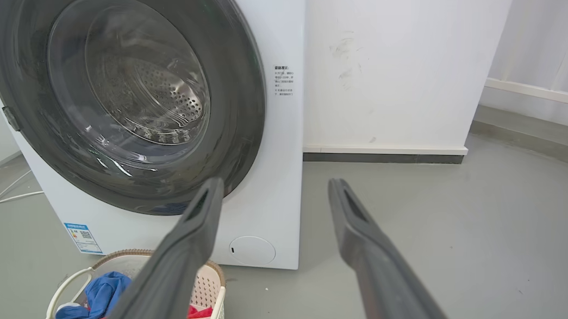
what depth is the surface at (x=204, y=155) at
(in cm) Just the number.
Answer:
48.1
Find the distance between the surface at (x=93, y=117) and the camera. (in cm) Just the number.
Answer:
53.5
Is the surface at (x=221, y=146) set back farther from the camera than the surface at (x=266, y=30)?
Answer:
Yes
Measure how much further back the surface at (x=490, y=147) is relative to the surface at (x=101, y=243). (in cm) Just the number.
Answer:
58.3
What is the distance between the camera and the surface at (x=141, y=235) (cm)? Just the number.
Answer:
64.0
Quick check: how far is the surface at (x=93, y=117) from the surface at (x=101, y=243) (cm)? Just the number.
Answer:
34.8
